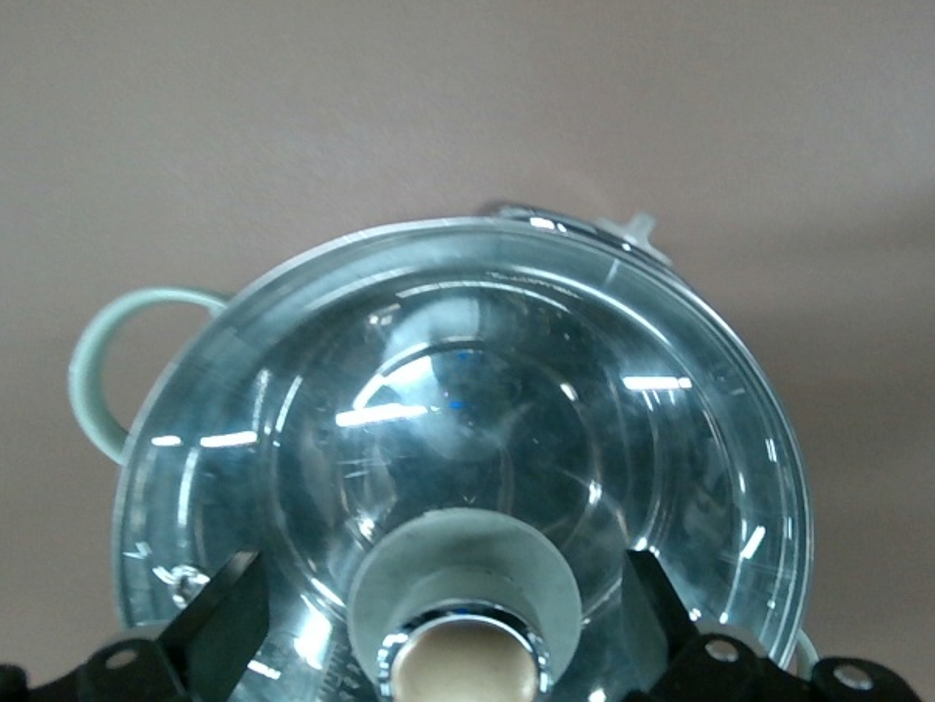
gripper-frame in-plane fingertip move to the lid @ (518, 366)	right 1.0 inches / up 1.5 inches
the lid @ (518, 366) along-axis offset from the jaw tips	4.4 inches
